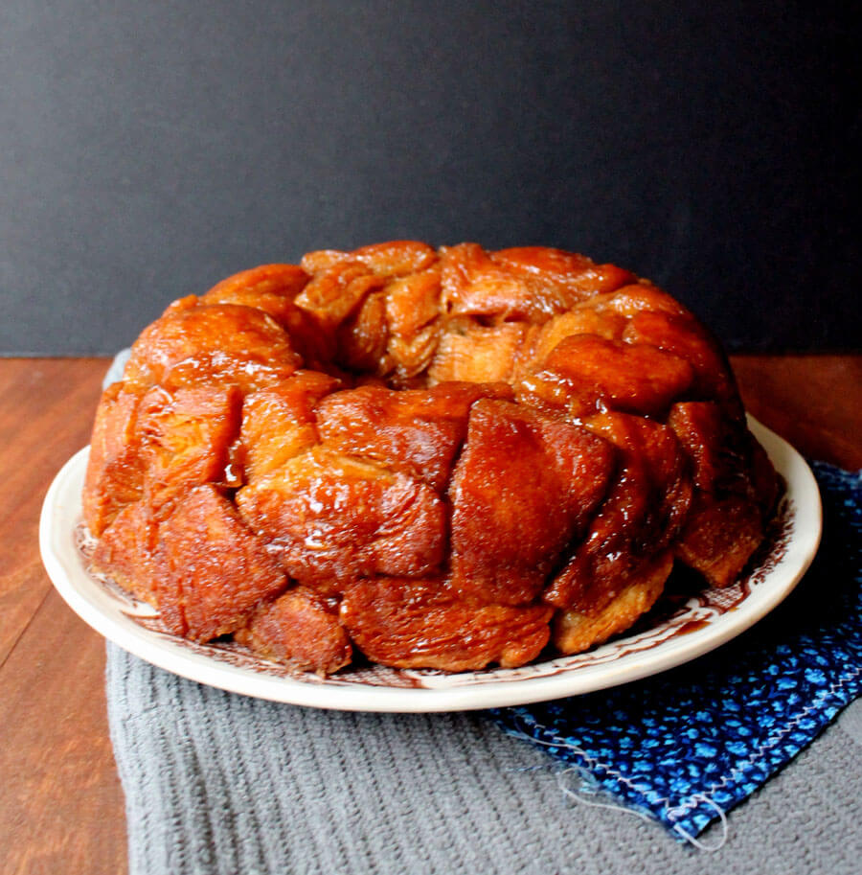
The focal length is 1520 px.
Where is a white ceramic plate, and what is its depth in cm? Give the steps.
Location: (424, 684)
Endpoints: (85, 621), (792, 587)
Apparent size = sqrt((792 - 85)**2 + (621 - 587)**2) = 708 px
True size ~ 25.1 cm
Depth = focal length * true size / apparent size = 1520 * 25.1 / 708 = 53.9 cm
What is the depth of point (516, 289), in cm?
66.3
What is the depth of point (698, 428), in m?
0.568
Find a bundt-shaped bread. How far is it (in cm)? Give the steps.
Location: (423, 457)
Endpoints: (88, 472), (759, 448)
Apparent size = sqrt((759 - 88)**2 + (472 - 448)**2) = 671 px
True size ~ 24.4 cm
Depth = focal length * true size / apparent size = 1520 * 24.4 / 671 = 55.3 cm
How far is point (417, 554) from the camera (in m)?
0.524
